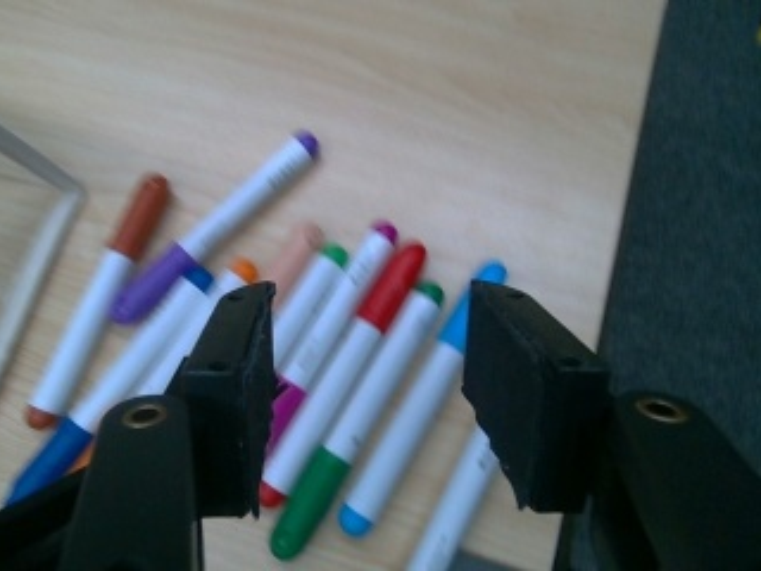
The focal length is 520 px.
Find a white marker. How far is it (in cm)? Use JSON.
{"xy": [460, 503], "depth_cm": 21.4}
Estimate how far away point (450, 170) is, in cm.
27.2
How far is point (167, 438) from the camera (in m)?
0.065
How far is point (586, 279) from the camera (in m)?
0.249
